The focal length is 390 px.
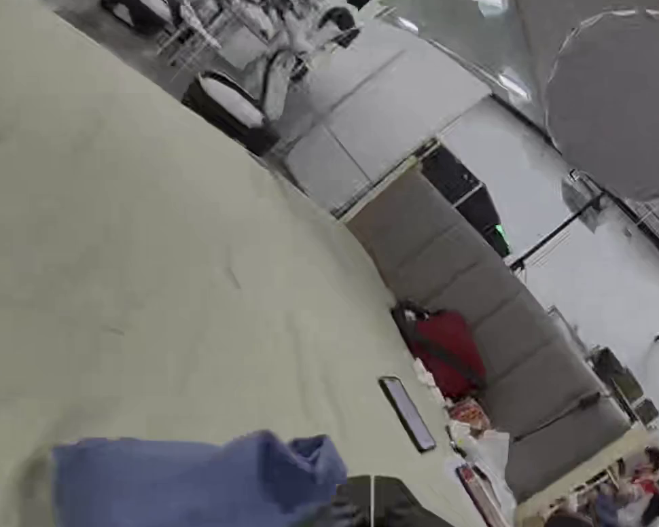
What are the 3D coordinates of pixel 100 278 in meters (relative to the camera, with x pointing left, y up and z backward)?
(0.216, -0.008, -0.325)

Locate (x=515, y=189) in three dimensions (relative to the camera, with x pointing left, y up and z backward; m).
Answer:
(-3.511, 1.512, -6.779)

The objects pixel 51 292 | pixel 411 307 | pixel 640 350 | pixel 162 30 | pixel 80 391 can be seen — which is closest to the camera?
pixel 80 391

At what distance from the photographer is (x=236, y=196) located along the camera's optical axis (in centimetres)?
77.7

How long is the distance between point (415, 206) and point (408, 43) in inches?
107.93

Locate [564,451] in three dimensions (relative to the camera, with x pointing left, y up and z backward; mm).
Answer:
(-575, -455, -752)

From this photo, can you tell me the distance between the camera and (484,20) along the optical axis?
7166 mm

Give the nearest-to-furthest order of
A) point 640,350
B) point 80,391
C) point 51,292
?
point 80,391, point 51,292, point 640,350

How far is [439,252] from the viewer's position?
3.888 ft

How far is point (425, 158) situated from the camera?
4717mm

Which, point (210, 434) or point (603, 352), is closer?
point (210, 434)

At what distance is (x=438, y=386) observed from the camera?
869 millimetres

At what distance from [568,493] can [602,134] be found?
129.3cm

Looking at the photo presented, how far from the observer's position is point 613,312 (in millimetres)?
5565

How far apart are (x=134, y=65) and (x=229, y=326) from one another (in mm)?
2671

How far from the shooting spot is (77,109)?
48.2 centimetres

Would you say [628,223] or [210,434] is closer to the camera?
[210,434]

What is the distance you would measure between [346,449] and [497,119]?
8.477m

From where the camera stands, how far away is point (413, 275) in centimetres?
120.5

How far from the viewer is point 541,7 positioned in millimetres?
5549

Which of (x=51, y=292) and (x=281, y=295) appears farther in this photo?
(x=281, y=295)

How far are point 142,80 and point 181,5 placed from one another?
397.9 centimetres

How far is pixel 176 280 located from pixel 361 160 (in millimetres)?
2837
